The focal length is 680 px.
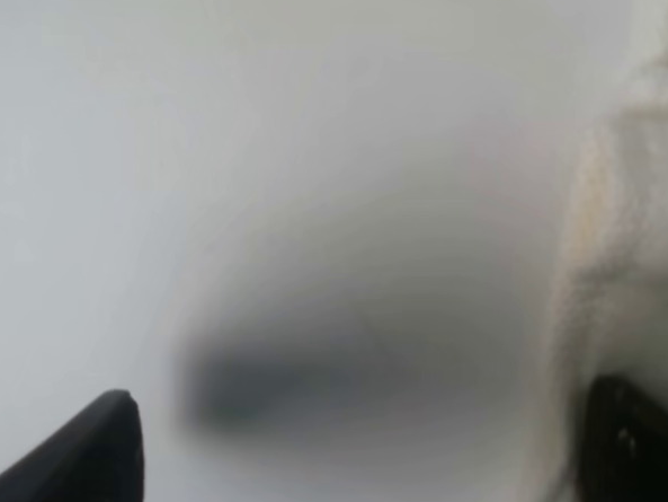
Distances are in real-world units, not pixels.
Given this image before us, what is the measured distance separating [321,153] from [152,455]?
0.07m

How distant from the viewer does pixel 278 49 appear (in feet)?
0.35

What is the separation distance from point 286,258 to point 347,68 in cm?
3.4

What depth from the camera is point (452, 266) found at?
11.6cm

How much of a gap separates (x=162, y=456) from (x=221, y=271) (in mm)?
43

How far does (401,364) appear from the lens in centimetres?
12.3

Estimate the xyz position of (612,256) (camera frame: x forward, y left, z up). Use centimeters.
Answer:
(11.0, -4.5, -0.1)

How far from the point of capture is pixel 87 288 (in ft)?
0.40

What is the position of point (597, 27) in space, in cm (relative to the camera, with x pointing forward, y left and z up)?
(10.1, -3.9, 3.3)

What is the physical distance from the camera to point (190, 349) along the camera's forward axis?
0.417ft

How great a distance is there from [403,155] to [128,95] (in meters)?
0.04

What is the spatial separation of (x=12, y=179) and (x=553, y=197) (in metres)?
0.09

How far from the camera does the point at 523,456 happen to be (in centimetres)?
13.0

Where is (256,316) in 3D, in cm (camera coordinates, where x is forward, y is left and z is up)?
(12.3, 1.4, -1.2)

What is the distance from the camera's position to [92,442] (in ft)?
0.33

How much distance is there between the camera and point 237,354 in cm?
12.7

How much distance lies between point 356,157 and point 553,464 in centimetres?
6.7

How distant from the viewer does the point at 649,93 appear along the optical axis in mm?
101
